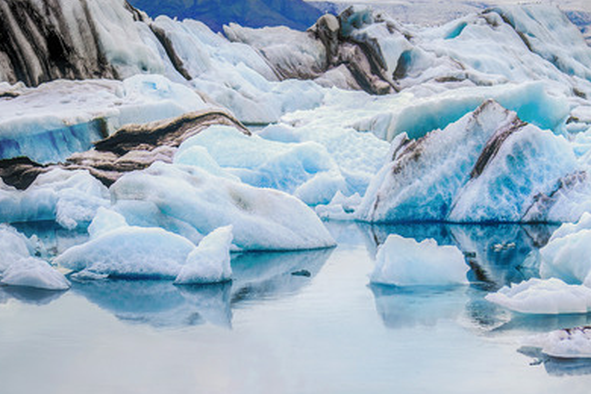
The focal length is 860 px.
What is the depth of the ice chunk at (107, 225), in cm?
750.0
